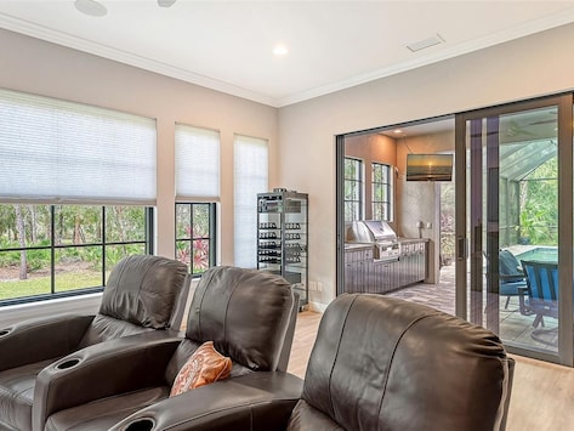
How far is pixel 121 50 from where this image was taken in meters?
3.79

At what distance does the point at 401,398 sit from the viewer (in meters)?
1.09

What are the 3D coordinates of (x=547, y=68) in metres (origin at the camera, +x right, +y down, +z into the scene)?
(2.21, -1.25, 3.35)

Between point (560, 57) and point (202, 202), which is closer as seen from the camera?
point (560, 57)

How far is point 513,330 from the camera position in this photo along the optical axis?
3653 mm

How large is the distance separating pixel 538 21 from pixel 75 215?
4521mm

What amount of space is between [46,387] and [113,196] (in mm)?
2472

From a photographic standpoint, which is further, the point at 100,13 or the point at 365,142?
the point at 365,142

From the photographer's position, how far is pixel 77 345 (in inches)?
95.9

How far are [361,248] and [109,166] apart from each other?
141 inches

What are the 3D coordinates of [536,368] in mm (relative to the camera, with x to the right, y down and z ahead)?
(2114, 1296, 3339)

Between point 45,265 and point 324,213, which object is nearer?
point 45,265

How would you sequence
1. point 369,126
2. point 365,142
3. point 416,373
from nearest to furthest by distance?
1. point 416,373
2. point 369,126
3. point 365,142

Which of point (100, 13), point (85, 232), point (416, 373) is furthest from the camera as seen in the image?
point (85, 232)

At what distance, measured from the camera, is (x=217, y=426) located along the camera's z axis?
1296 mm

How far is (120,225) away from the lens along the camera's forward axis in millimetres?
4025

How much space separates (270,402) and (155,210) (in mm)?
3173

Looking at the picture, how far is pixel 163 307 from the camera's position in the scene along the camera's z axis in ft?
7.53

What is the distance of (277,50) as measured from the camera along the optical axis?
3825mm

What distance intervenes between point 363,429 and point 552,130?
132 inches

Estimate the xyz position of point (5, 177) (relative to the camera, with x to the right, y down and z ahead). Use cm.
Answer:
(-235, -31, 311)

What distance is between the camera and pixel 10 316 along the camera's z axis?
10.4 ft

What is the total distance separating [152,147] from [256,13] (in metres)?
1.83
